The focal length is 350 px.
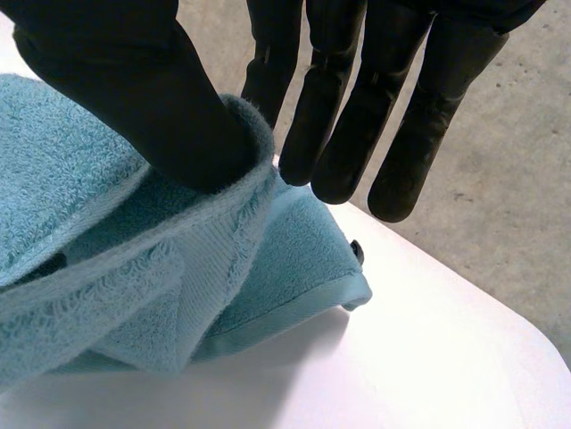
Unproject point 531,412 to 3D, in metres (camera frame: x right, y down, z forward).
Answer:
(0.251, 0.203, 0.352)

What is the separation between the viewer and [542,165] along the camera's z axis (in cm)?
49.4

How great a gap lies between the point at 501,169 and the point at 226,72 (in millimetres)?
474

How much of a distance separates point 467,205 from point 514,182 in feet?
0.227

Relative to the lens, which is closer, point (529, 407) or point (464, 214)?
point (529, 407)

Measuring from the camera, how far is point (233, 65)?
615 mm

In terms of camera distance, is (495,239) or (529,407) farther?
(495,239)

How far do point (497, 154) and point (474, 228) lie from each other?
0.118 m

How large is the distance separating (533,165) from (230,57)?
507 mm

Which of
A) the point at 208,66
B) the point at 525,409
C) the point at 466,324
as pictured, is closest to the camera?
the point at 525,409

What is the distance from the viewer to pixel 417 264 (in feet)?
1.747

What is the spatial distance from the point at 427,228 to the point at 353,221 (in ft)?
0.419

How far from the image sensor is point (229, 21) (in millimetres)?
594

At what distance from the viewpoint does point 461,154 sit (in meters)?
0.527

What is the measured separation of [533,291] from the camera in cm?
54.4

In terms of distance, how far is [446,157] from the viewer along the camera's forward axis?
1.758 ft

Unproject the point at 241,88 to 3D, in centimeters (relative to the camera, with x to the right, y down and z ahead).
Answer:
(-7.2, -21.8, 62.1)

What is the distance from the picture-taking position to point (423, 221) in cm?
57.4

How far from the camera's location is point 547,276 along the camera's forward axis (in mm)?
531

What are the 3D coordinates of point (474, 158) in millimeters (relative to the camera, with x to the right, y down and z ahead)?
(287, -79, 522)

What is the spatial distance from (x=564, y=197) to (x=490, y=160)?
11.2cm

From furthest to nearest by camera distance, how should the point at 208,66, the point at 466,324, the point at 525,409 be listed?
the point at 208,66 → the point at 466,324 → the point at 525,409

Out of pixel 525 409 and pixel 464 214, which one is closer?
pixel 525 409
